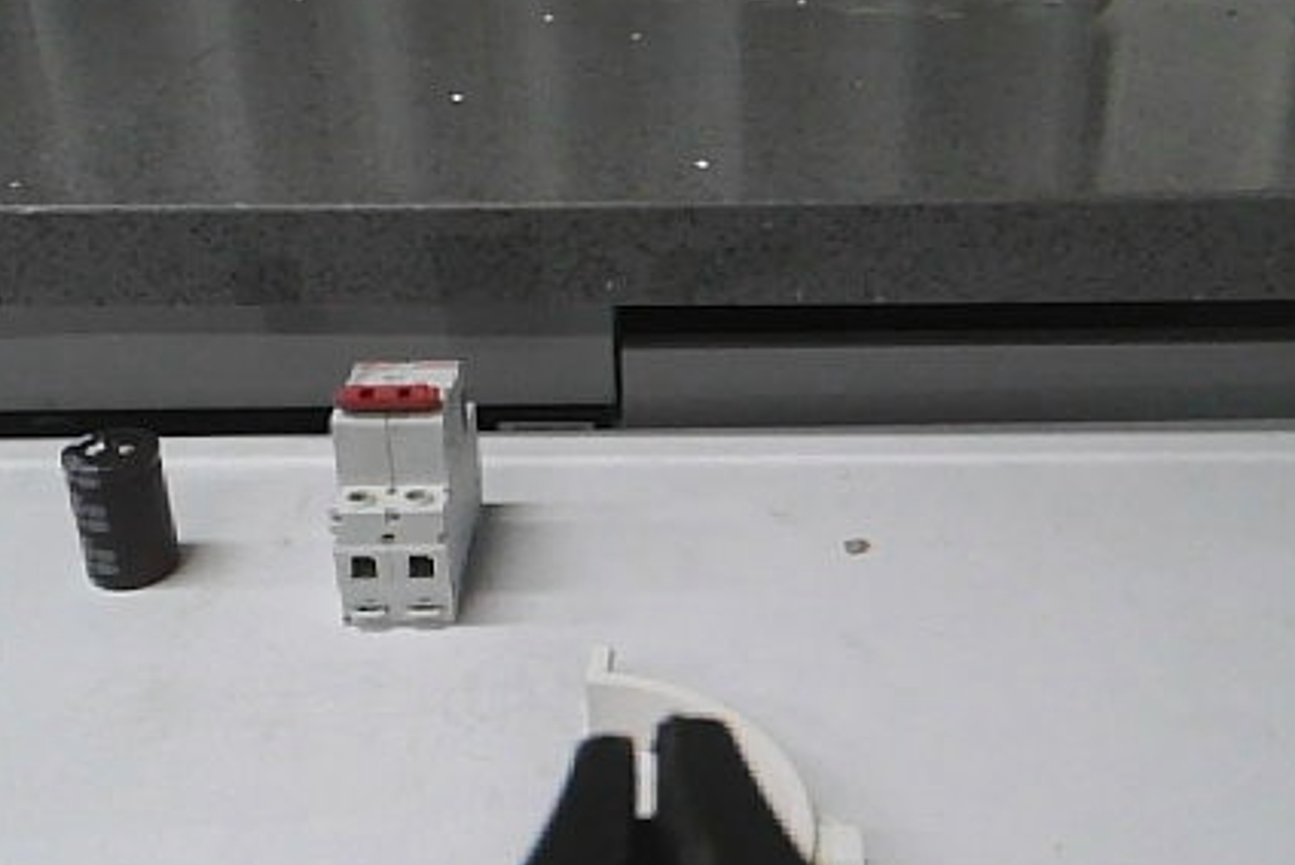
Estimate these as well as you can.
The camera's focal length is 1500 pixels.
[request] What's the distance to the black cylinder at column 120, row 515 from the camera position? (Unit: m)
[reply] 0.485m.
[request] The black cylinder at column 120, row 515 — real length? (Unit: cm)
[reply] 5.3cm.
